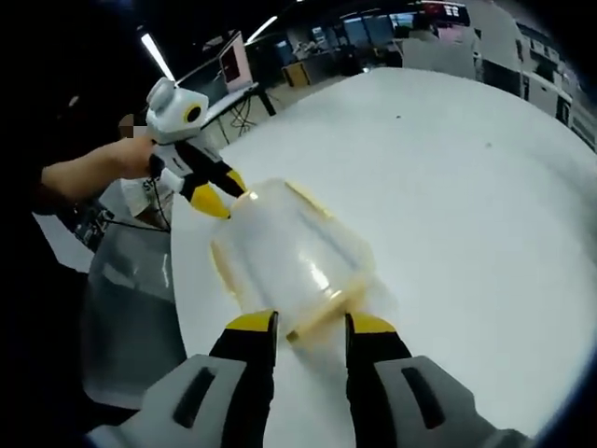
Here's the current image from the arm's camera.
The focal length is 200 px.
**Please estimate how far pixel (x=387, y=85) lies from pixel (x=163, y=158). Measure in mm.**
714

**Is the camera more than 300 mm away from pixel (x=387, y=85)?**
yes

**Which of these two is further from the camera: pixel (x=298, y=343), pixel (x=424, y=175)?**
pixel (x=424, y=175)

**Work out how far pixel (x=163, y=158) is from the camera's viewpoint. Measure in mm.**
176

**What's the depth to pixel (x=196, y=216)? Measure in mm.**
423

